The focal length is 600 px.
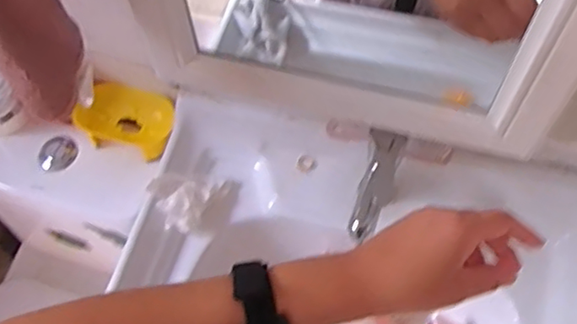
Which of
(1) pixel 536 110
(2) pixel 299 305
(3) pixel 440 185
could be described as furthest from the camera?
(3) pixel 440 185

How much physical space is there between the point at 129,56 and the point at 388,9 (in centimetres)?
43.0

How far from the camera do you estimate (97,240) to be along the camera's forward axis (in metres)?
1.037

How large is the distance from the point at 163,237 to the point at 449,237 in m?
0.499

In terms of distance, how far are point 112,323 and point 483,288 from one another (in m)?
0.259

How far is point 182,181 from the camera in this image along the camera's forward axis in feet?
2.770

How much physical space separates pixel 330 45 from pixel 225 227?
1.196 ft

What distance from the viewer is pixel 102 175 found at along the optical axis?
954mm

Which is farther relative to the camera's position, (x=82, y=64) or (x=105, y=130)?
(x=105, y=130)

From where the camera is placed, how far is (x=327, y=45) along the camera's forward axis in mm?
1012

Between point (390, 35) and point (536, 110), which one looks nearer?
point (536, 110)

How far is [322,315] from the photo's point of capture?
398mm

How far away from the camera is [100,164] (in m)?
0.942

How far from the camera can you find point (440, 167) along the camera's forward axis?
31.04 inches

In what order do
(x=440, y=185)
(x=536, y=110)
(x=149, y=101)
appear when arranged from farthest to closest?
(x=149, y=101) → (x=440, y=185) → (x=536, y=110)

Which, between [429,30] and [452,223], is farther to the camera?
[429,30]

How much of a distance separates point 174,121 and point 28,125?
26.7 cm

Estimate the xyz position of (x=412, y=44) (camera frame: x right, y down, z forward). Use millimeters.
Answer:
(210, -199, 1021)

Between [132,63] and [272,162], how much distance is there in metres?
0.258

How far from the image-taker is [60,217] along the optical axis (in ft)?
3.266

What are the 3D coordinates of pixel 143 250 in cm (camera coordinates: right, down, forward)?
(-19.6, 11.9, 81.8)

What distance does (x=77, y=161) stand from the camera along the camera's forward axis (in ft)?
3.089

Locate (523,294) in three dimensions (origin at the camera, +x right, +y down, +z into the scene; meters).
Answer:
(0.311, 0.175, 0.800)
